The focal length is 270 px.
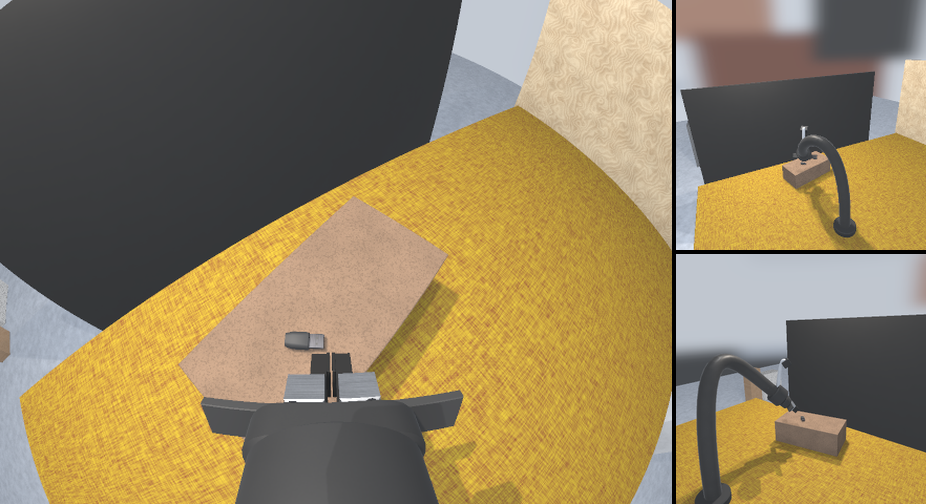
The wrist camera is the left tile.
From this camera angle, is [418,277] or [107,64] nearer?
[418,277]

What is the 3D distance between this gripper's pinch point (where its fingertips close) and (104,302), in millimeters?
841

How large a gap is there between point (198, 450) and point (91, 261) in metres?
0.590

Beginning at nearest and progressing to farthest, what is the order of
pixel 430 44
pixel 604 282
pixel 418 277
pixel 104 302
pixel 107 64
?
pixel 418 277 → pixel 107 64 → pixel 604 282 → pixel 104 302 → pixel 430 44

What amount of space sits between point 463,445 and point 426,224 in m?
0.311

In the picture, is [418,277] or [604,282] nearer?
[418,277]

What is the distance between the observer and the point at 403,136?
1011 millimetres

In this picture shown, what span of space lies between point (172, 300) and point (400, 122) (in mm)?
946

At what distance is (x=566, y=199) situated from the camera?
0.446 metres

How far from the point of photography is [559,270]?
1.153 feet

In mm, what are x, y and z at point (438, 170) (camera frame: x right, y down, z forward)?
(191, -152, 467)

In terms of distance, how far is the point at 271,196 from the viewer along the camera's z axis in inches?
32.14

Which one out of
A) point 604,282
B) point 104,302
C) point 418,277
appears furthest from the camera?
point 104,302

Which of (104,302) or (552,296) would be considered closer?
(552,296)

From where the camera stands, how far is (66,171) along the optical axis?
339 millimetres

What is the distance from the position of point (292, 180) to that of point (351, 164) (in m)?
0.252

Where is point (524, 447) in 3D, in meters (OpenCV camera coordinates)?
(0.233, 0.242, 0.216)

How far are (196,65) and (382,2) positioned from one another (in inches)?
19.85

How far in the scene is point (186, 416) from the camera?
0.804ft

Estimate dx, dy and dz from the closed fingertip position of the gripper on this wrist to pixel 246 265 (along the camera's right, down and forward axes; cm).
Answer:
(-11.8, -5.0, 20.0)

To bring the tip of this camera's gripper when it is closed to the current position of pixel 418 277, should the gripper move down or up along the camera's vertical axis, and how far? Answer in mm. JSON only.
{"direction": "up", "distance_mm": 45}

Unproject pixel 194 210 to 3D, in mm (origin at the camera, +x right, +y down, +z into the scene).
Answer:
(-378, -111, 655)

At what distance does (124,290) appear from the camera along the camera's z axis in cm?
64.5

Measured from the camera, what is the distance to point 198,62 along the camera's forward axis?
39.7 centimetres

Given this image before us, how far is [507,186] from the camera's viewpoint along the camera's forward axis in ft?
1.489

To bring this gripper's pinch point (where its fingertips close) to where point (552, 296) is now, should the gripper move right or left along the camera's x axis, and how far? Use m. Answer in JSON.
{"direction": "right", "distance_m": 0.339}

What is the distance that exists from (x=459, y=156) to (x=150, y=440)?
0.700 meters
